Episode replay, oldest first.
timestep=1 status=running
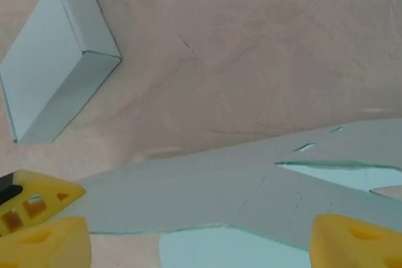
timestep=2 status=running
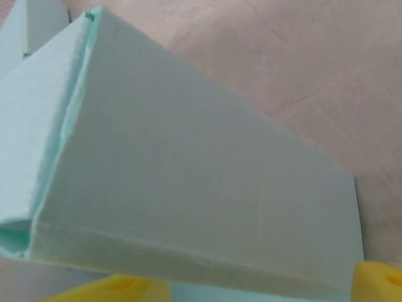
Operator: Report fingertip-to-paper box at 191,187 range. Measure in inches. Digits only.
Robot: 1.4
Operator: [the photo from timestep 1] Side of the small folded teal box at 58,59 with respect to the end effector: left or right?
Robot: left
